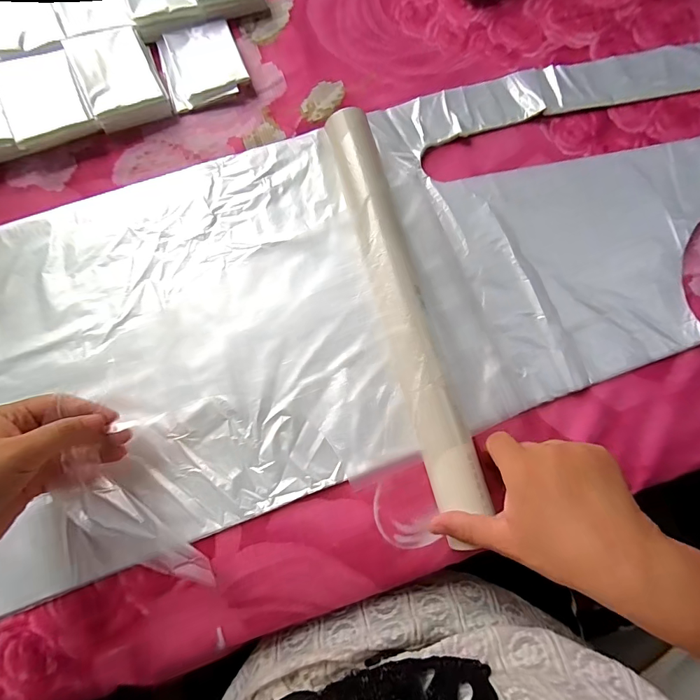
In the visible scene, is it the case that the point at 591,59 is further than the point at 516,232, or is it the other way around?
the point at 591,59

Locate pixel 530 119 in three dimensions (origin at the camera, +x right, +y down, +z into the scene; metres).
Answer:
(0.173, -0.221, 0.393)

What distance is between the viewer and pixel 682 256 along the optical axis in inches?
14.35

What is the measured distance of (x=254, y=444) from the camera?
32.8cm

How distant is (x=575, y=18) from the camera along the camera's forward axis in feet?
1.373

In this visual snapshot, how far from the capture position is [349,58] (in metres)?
0.407

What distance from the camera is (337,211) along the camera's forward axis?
366 mm

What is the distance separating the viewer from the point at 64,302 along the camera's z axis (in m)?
0.346

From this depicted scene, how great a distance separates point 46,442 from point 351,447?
0.661 feet

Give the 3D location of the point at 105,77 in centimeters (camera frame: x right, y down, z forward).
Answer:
(-21.7, -24.2, 36.4)

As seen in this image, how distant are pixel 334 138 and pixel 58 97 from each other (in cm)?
24.4

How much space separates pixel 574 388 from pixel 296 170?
0.307 m

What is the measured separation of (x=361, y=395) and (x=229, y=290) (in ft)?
0.470

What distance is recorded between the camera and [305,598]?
0.313m

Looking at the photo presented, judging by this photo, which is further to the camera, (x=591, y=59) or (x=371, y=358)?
(x=591, y=59)

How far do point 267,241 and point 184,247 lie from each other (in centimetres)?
7.3

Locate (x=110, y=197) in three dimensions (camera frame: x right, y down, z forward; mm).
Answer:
(-215, -137, 368)

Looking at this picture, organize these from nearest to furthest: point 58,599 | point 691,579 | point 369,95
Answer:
point 691,579 → point 58,599 → point 369,95

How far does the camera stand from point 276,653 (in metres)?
0.321

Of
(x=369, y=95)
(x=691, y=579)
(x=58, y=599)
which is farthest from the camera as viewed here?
(x=369, y=95)

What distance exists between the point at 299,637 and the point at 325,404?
186 millimetres

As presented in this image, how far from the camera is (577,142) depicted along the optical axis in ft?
1.286

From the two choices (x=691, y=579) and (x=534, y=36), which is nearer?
(x=691, y=579)
